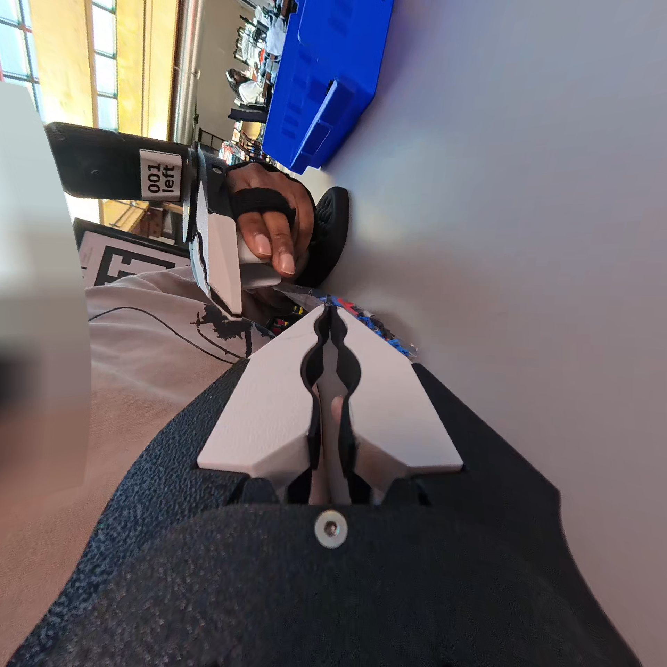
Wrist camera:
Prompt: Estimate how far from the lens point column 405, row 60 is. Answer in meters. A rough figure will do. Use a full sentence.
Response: The camera is separated from point column 405, row 60 by 0.29 meters.

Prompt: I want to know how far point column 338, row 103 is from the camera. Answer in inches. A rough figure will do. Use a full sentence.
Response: In camera coordinates, point column 338, row 103 has a depth of 14 inches.

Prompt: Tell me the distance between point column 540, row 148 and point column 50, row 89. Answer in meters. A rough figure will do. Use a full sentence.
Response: As the crow flies, point column 540, row 148 to point column 50, row 89 is 6.30 meters.

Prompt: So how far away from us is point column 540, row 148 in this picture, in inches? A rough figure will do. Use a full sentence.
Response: From the viewpoint of this photo, point column 540, row 148 is 5 inches away.

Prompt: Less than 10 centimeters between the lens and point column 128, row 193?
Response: no

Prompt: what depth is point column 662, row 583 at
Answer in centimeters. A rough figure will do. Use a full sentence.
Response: Point column 662, row 583 has a depth from the camera of 8 centimeters.

